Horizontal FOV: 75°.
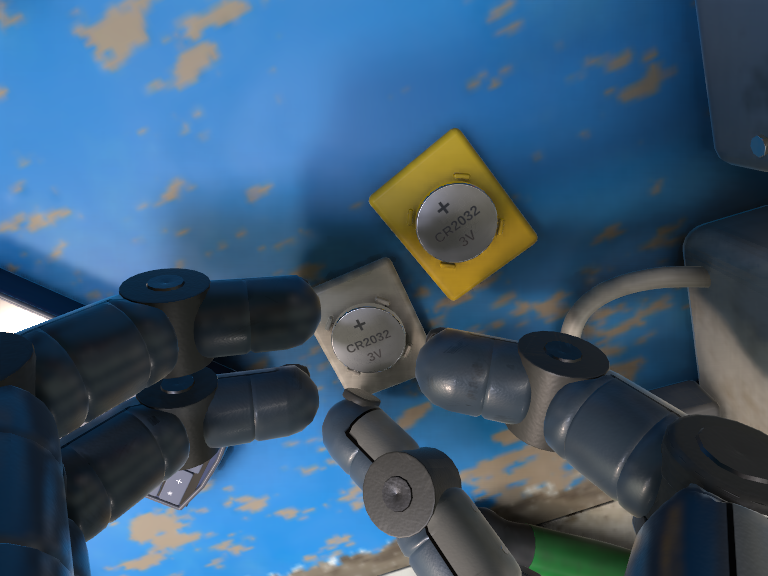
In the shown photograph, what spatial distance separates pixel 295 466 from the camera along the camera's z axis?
0.518ft

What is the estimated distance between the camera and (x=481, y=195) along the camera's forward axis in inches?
4.70

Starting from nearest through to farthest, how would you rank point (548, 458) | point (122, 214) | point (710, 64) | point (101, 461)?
point (101, 461) < point (710, 64) < point (122, 214) < point (548, 458)

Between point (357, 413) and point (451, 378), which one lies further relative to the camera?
point (357, 413)

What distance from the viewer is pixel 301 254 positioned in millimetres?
133

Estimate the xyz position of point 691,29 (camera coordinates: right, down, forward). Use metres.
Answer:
(0.069, -0.058, 0.113)

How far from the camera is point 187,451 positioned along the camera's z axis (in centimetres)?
10.0

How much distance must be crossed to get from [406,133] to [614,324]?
0.254 feet

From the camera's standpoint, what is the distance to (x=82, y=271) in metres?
0.135

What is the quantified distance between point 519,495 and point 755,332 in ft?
0.283

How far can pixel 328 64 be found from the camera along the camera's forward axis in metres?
0.116

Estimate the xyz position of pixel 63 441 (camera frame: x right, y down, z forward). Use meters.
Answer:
(-0.056, 0.027, 0.088)

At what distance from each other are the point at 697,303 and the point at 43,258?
17.2cm

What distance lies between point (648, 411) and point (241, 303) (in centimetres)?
7.5

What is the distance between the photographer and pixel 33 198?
0.420ft

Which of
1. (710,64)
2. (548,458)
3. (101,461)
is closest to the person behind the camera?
(101,461)

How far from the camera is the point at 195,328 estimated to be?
9.3cm

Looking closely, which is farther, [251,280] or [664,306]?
[664,306]

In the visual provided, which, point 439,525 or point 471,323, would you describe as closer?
point 439,525

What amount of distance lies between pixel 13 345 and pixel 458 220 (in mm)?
90

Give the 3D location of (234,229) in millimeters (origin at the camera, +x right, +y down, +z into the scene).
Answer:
(-39, -15, 131)

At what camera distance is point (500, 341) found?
0.106 metres

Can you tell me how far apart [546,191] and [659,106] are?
32 millimetres
